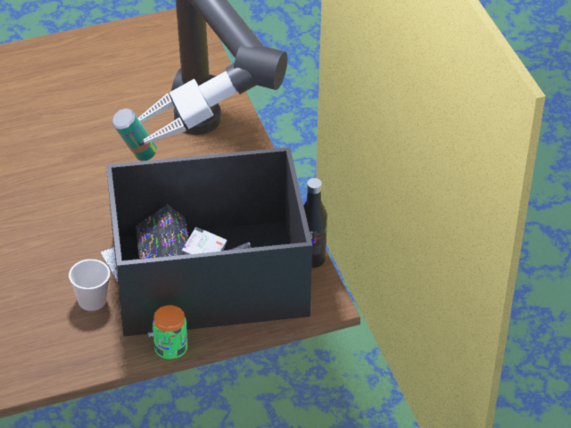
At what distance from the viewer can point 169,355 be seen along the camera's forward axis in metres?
3.416

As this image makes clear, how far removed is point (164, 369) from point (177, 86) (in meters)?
0.766

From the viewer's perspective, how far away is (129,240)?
3671 millimetres

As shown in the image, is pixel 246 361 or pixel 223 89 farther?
pixel 246 361

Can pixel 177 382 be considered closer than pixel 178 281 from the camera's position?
No

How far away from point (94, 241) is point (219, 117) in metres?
0.479

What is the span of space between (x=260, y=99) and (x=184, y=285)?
2.111 metres

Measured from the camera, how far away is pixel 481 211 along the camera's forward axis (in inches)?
143.70

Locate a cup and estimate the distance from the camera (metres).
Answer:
(90,283), 3.552 metres

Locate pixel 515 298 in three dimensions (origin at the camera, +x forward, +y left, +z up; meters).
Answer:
(4.815, -0.673, -0.247)

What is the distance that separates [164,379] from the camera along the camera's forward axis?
4586 mm

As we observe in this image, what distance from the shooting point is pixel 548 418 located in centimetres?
450.1

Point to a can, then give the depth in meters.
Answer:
(134,134), 3.535 meters

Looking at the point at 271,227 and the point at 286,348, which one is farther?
the point at 286,348

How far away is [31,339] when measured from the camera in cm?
346.7

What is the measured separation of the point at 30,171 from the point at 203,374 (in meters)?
1.013

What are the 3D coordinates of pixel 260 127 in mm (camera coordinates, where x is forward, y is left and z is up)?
(3948, 61, 209)

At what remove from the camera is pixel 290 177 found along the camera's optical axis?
354.0 cm

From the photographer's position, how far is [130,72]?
408.6 cm
